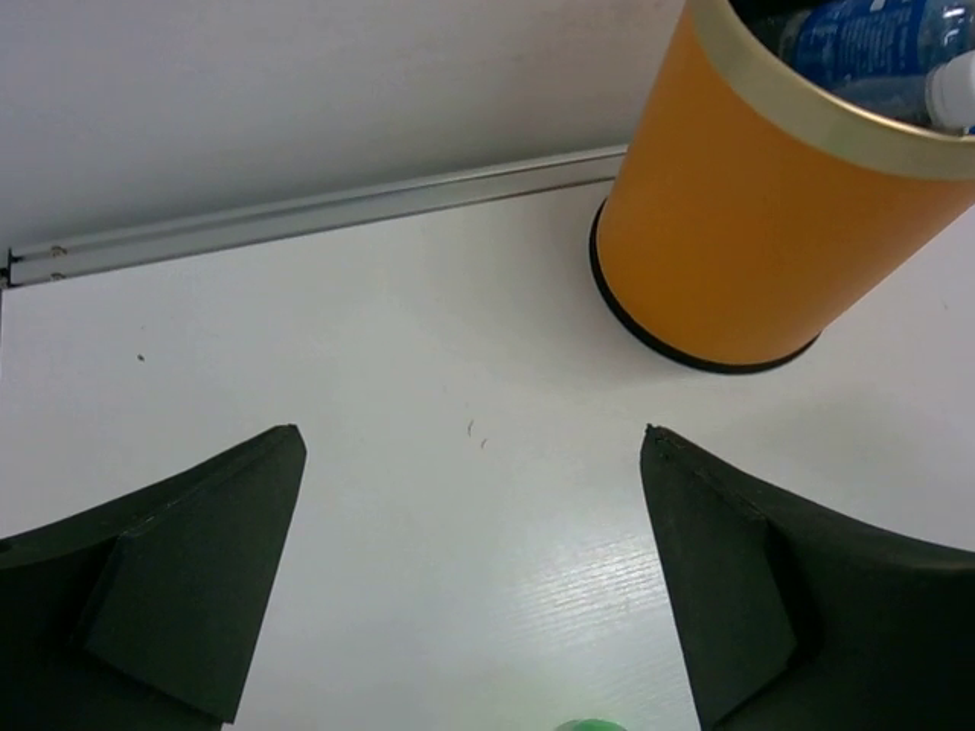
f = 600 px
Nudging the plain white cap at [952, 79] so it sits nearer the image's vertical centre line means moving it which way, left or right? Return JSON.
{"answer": "left"}
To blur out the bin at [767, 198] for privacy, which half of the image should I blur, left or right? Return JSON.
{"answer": "right"}
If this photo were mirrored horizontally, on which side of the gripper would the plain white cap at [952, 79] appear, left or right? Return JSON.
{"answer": "left"}
